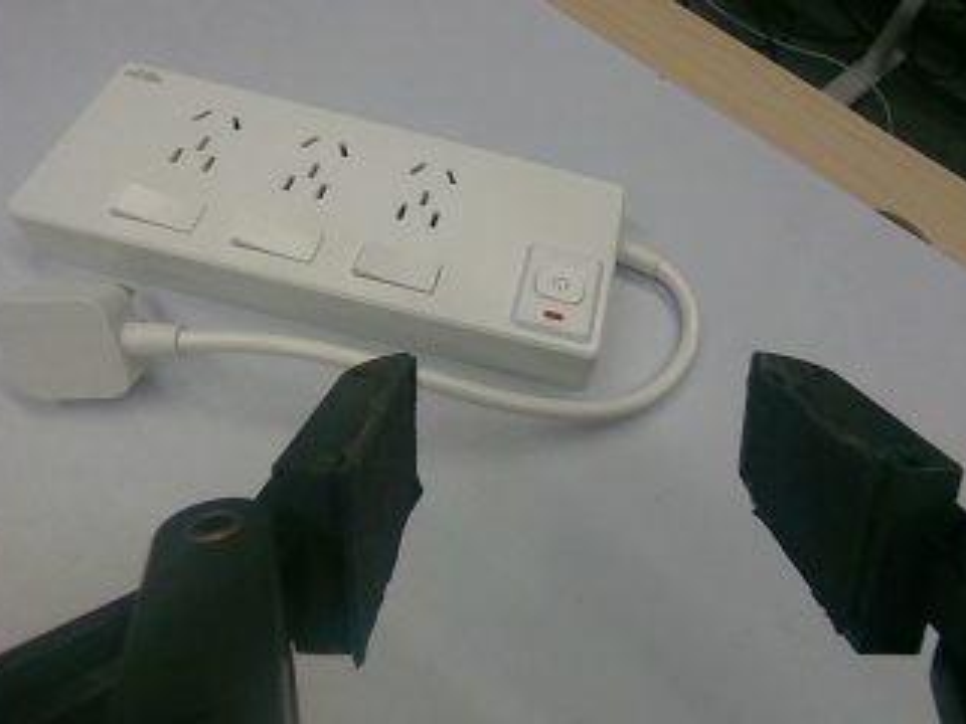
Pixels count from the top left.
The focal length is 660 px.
Where the wooden strip at (x=879, y=173) is the reference, is the white plug right or left of it in the photo? Return JSON.
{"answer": "left"}
In the camera image, is the white plug up or down from the wooden strip at (x=879, y=173)? Return JSON.
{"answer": "down"}
With the wrist camera held in place, toward which side should the white power strip at (x=321, y=227) be moved to centre it horizontally in the image? Return JSON.
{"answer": "right"}
vertically in the picture, does the white power strip at (x=321, y=227) go down or up to reach the white plug? Return JSON.
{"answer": "down"}
The wooden strip at (x=879, y=173) is fixed in place. Closer to the camera or farther from it: which way does the white power strip at (x=321, y=227) have to go to reach it? Return JSON.
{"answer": "farther"}
If the wooden strip at (x=879, y=173) stays put, does the white plug need a nudge closer to the camera or farther from the camera to meet it? Return JSON.
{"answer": "farther"}
